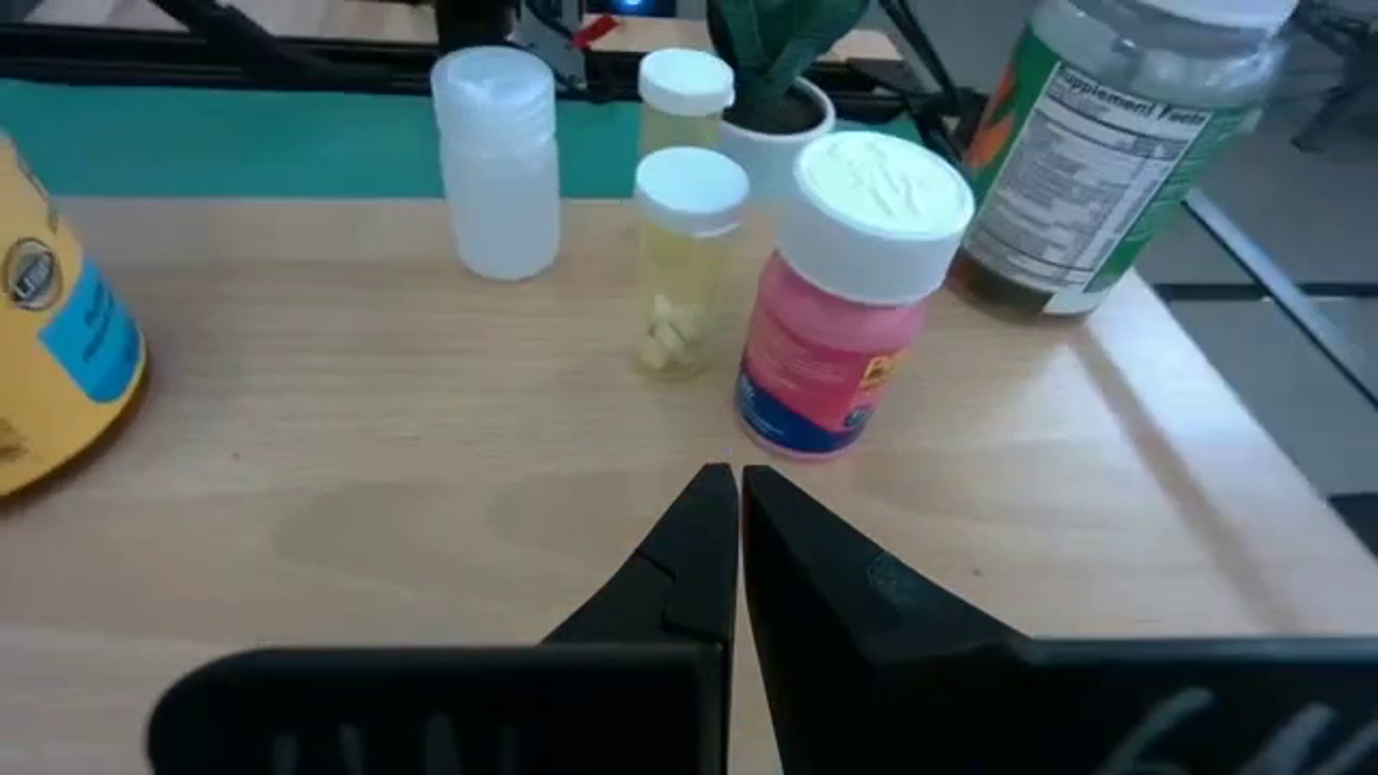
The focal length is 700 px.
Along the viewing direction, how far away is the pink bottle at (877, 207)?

136 millimeters

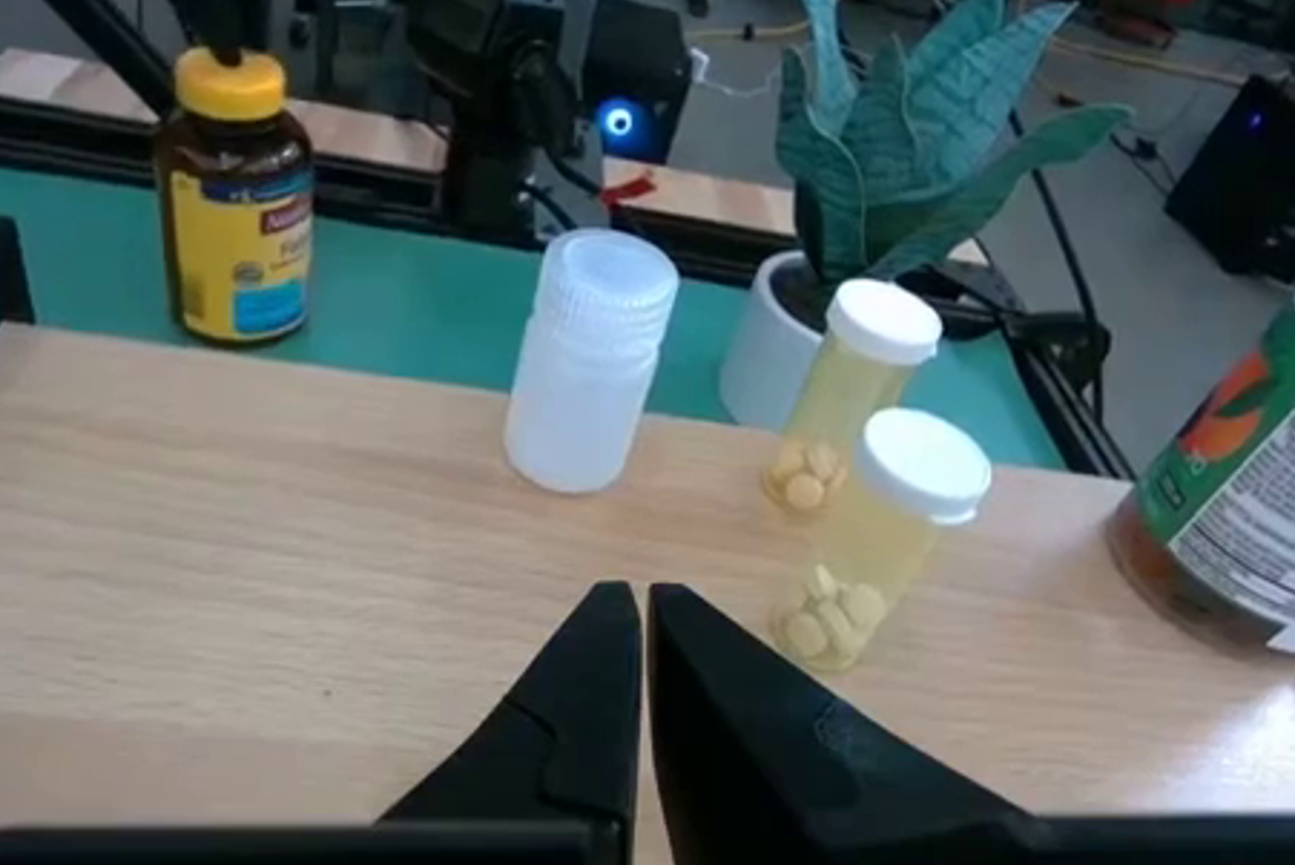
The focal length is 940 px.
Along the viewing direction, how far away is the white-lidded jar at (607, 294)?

206 millimeters

